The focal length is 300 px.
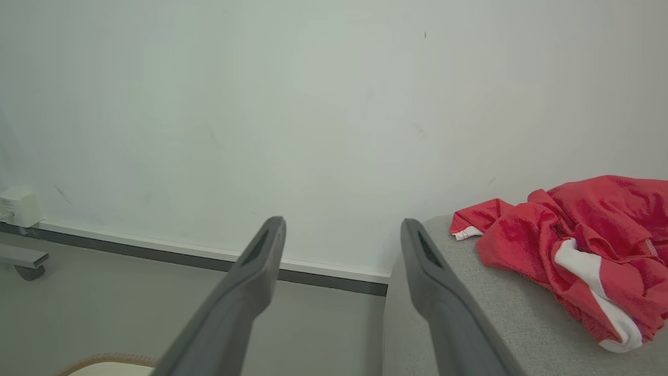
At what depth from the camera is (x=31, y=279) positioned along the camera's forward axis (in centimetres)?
71.6

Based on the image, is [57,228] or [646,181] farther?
[57,228]

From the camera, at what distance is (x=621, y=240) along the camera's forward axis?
10.66 inches

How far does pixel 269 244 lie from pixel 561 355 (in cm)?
27.6

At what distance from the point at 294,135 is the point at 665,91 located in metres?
0.674

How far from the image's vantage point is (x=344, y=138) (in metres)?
0.594

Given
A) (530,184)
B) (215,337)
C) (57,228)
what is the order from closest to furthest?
(215,337) → (530,184) → (57,228)

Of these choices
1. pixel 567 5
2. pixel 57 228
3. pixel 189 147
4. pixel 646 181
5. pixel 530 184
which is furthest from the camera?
pixel 57 228

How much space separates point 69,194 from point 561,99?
115.0cm

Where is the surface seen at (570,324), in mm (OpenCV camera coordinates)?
(216, 124, 243)

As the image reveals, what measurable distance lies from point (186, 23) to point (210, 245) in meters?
0.503

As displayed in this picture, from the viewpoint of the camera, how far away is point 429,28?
19.34 inches

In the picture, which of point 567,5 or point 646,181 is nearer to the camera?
point 646,181

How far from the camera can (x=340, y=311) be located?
2.279 feet

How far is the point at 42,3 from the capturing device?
582 mm

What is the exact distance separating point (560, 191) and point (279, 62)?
49.4 cm

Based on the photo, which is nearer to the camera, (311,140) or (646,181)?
(646,181)

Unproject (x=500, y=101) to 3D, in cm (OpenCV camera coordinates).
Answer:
(29.5, -15.5, 51.5)

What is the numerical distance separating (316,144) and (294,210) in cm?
16.9

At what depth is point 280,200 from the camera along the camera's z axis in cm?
67.8

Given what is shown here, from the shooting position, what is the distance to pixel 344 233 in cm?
68.8

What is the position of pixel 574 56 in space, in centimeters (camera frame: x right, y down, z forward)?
(39.9, -21.9, 46.6)

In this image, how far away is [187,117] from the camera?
632 mm
